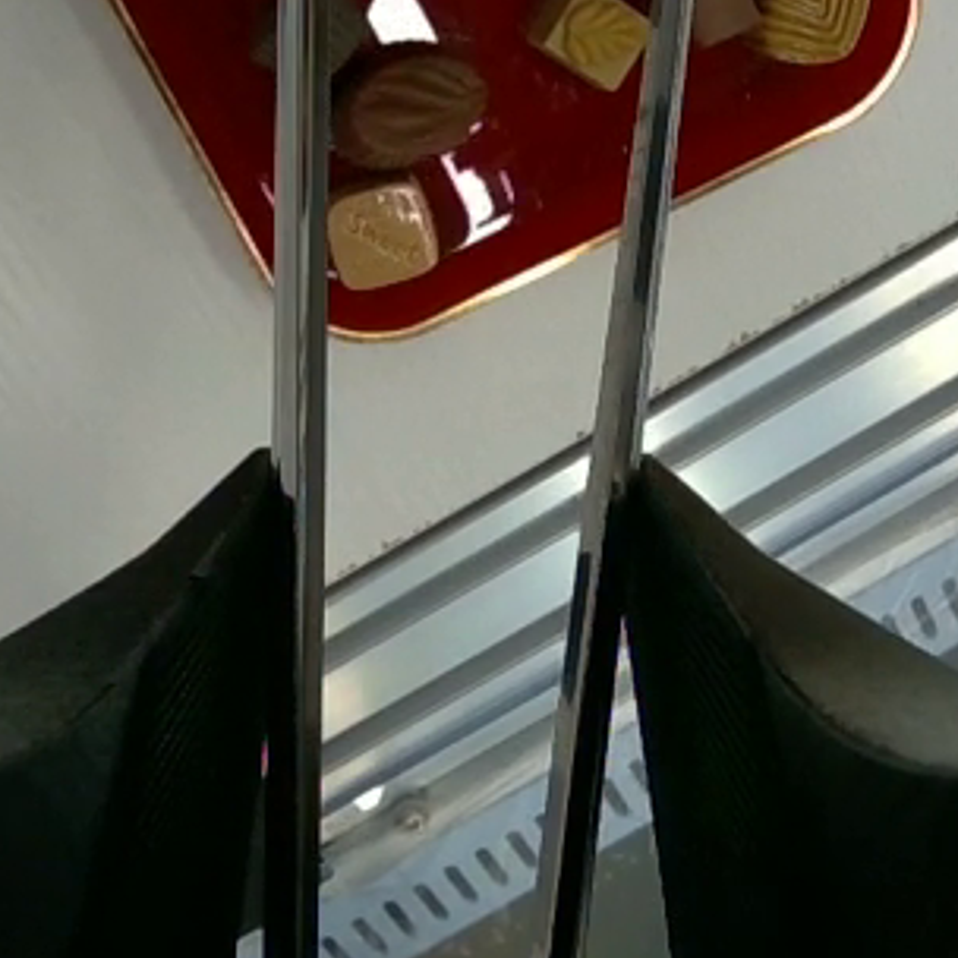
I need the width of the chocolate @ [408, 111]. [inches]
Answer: 0.9 inches.
